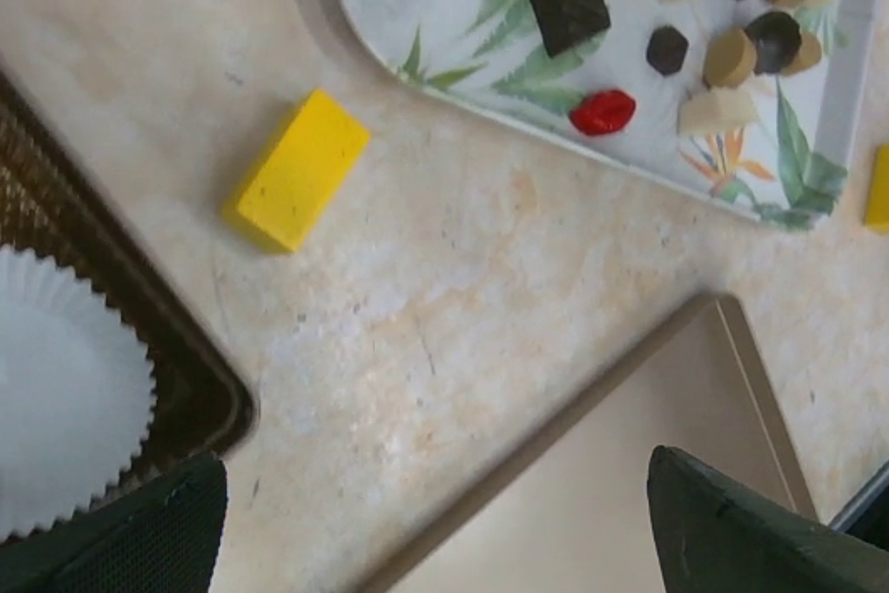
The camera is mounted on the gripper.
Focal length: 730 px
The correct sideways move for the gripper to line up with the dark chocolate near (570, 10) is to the right.
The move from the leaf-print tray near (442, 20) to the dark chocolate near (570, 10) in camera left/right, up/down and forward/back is 53 millimetres right, 10 millimetres up and 12 millimetres forward.
